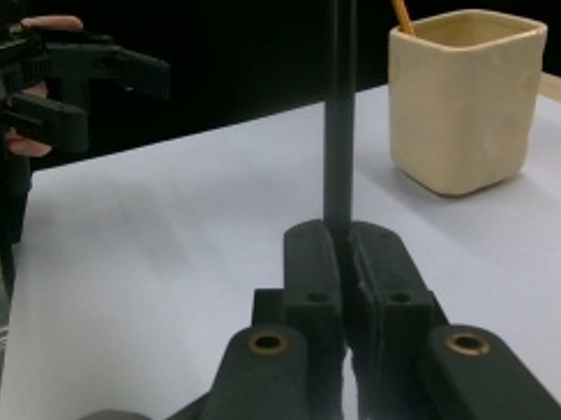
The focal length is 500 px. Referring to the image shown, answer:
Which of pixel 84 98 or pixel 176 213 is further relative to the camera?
pixel 176 213

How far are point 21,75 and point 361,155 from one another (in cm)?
26.5

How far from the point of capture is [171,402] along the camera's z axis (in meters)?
0.25

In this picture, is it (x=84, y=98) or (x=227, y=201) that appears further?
(x=227, y=201)

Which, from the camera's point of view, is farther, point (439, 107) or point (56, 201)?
point (56, 201)

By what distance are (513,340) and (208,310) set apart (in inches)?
6.67

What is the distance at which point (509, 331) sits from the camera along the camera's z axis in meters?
0.25

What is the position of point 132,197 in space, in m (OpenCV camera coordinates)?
(-0.127, -0.011, 0.437)

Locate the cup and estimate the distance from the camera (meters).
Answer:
[467, 100], 0.318 meters

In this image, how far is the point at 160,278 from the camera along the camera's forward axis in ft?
1.09

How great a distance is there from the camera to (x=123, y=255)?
36.3 centimetres

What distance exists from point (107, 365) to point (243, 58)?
2.294 ft

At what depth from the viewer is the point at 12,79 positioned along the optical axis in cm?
30.0

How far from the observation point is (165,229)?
38.5cm

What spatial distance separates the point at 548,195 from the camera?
35.1 cm

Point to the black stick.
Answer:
(335, 95)

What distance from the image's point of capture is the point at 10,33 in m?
0.32

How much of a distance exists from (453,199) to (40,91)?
0.970 feet

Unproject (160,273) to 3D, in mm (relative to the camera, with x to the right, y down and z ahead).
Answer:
(-81, 43, 339)
